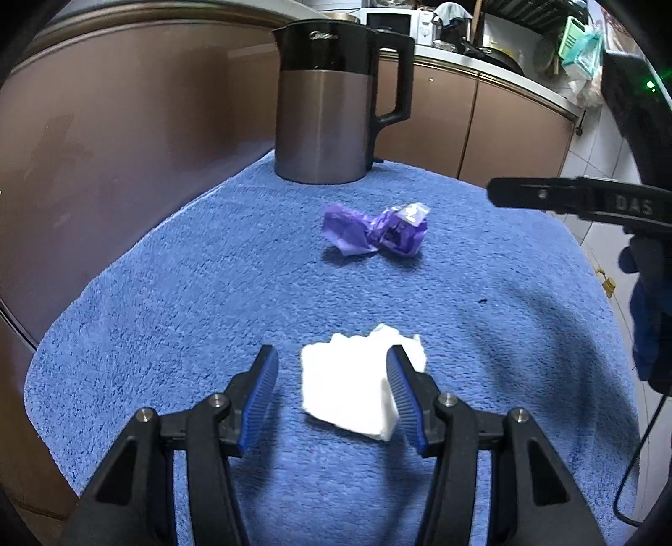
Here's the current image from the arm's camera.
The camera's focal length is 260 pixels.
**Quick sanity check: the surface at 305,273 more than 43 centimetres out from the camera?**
No.

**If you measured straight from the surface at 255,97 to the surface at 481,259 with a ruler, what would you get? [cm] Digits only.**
42.2

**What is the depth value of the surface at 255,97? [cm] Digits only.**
34.2

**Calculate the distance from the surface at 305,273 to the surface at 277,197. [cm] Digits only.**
14.5

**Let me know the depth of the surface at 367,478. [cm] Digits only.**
10.4

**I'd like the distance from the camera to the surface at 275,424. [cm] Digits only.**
12.4

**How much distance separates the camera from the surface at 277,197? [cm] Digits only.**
30.5

